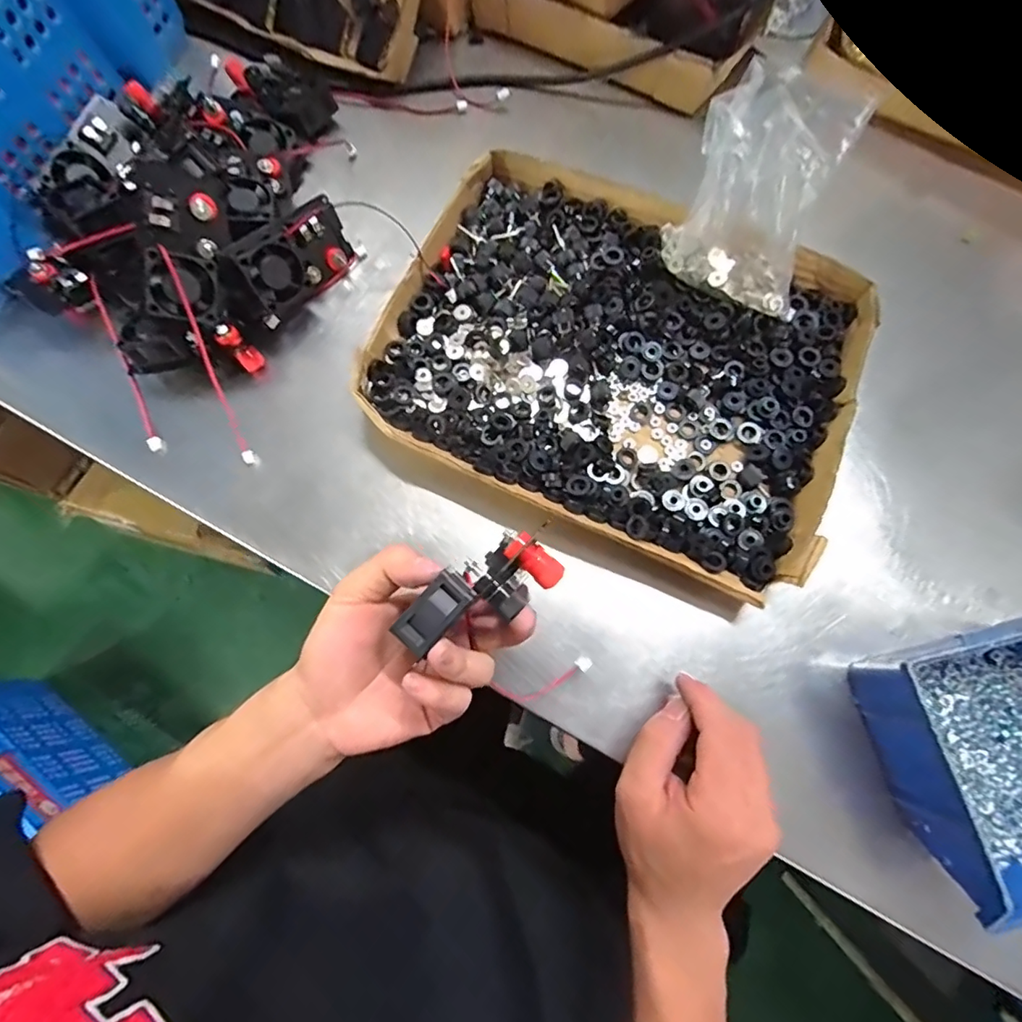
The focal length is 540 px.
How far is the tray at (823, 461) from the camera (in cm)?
38.6
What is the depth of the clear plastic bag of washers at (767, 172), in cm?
34.6
